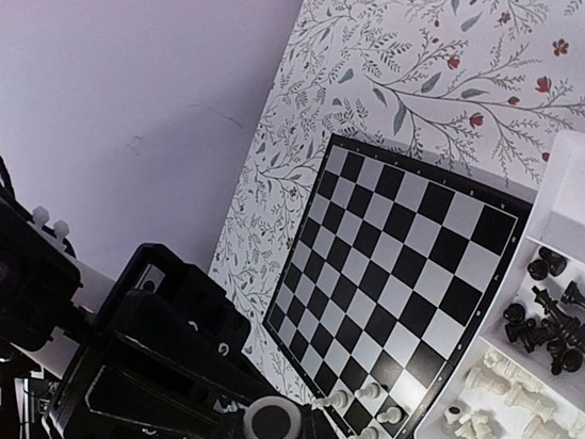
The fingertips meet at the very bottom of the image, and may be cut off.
- How far forward must the end effector still travel before its fingertips draw level with the white chessmen at x=517, y=397 (millimetres)?
= 71
- How far does the hand need to go straight ahead to be even with the black chessmen at x=555, y=261 (millimetres)?
= 111
- how far should the hand go to the side and up or down to be in front of the white chessmen at x=517, y=397
(in millimetres)
= 180 to the right / 103 down
- The black chessmen at x=555, y=261 sits on which side of the fingers, left or right?
= right
